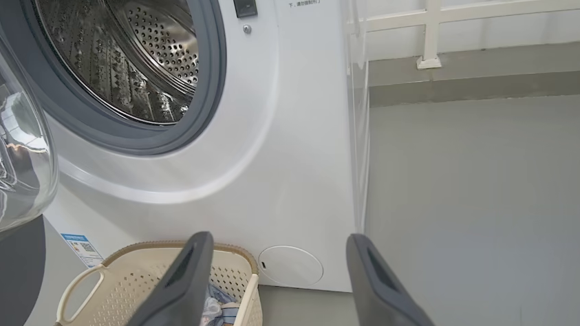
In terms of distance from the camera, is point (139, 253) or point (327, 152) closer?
point (327, 152)

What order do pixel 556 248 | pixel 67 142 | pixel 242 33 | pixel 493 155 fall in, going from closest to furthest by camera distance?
pixel 242 33
pixel 67 142
pixel 556 248
pixel 493 155

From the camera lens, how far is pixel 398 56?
3.890 ft

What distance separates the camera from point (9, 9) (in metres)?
0.40

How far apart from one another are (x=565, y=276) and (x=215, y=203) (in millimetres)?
536

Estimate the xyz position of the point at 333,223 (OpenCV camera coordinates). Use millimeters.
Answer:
(56, 80, 453)

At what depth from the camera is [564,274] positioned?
530mm

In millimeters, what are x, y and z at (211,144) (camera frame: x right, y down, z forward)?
(-102, -24, 443)

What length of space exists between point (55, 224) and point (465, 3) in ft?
3.93

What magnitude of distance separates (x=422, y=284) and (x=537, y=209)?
0.28 metres

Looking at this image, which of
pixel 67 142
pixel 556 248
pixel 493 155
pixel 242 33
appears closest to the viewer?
pixel 242 33

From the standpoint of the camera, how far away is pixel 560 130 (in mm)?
853

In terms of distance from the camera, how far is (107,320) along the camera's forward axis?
0.51 m

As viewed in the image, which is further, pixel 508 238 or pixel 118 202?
pixel 508 238

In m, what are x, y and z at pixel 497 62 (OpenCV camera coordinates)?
(0.617, -0.301, 1.079)

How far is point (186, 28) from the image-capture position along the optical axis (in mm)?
650

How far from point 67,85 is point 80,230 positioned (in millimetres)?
272

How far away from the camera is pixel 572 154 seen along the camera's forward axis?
769 millimetres

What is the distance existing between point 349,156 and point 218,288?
0.33m

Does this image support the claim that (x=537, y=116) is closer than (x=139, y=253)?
No

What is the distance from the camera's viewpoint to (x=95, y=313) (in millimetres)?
491

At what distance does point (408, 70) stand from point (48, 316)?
3.746 feet

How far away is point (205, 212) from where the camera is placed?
19.58 inches
